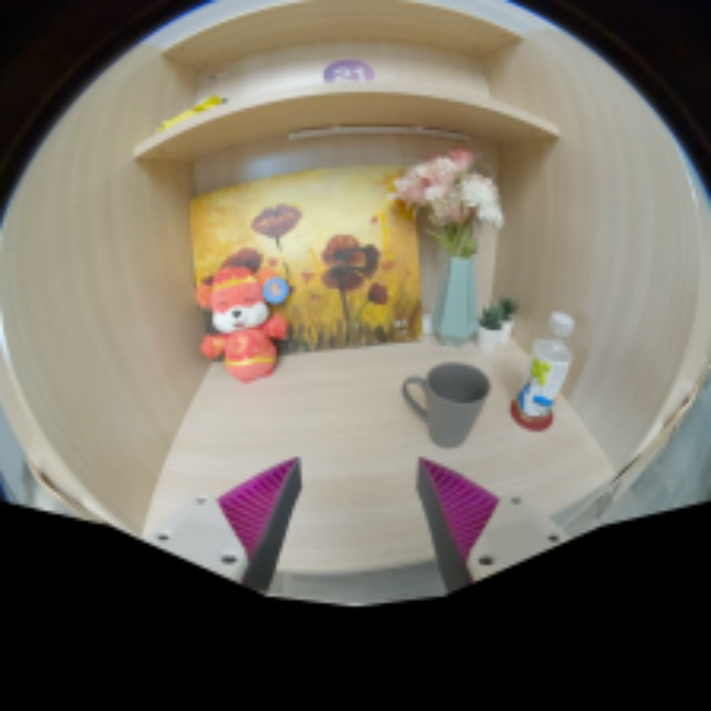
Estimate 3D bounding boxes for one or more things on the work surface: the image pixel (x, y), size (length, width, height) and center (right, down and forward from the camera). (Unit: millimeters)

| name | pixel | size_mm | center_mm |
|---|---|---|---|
| gray mug | [458, 392] | [111, 92, 105] | [130, 80, 370] |

